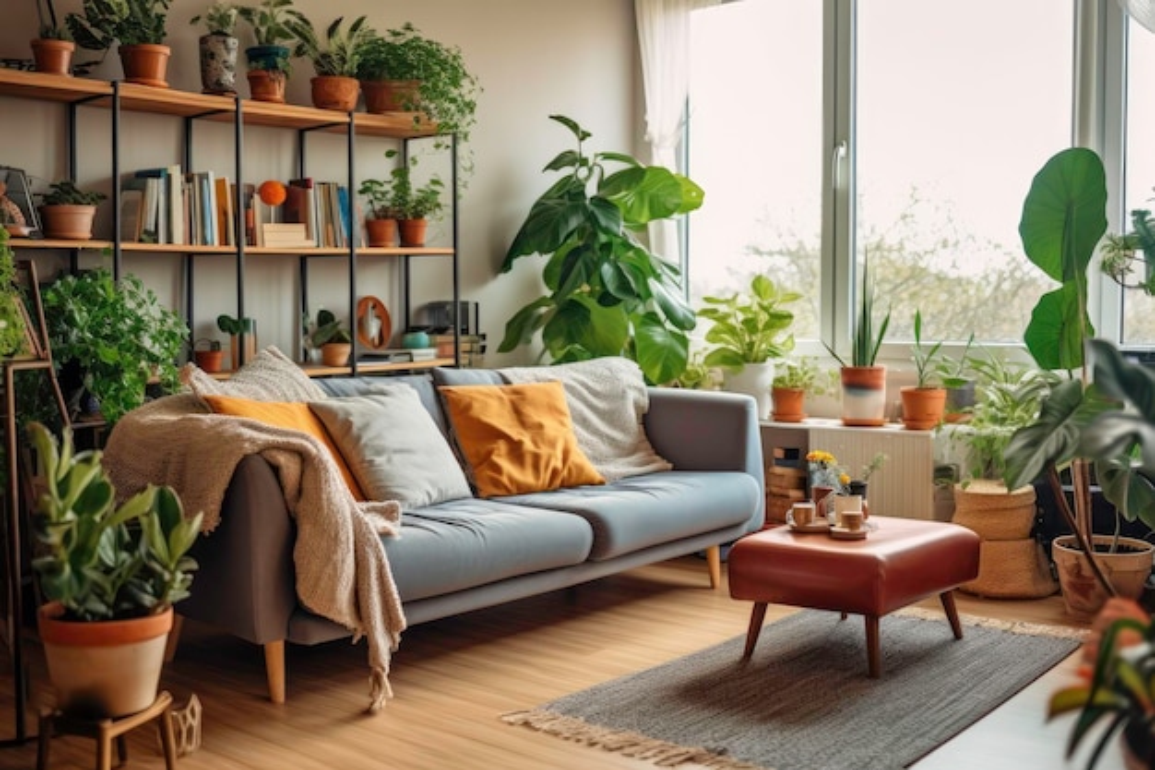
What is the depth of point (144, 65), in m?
4.480
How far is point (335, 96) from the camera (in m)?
5.066
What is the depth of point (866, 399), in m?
5.629
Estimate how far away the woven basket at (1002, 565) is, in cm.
487.9
